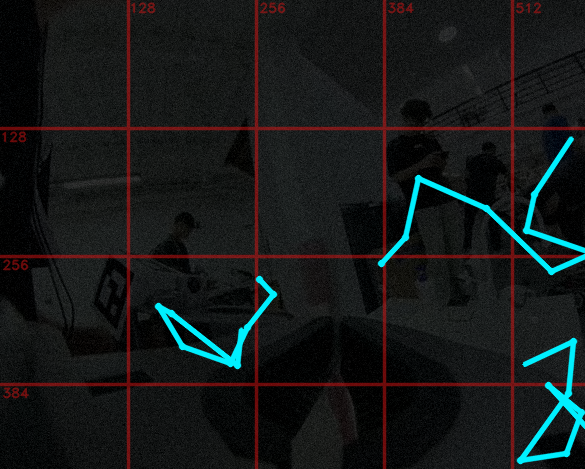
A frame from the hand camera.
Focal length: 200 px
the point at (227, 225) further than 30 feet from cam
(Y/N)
N
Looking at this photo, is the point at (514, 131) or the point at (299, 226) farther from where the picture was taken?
the point at (514, 131)
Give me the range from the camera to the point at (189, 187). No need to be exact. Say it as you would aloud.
thirteen feet
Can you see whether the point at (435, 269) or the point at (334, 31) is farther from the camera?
the point at (334, 31)
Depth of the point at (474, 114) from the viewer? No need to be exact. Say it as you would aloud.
twelve feet
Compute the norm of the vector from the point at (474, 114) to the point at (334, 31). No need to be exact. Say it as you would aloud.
fifteen feet
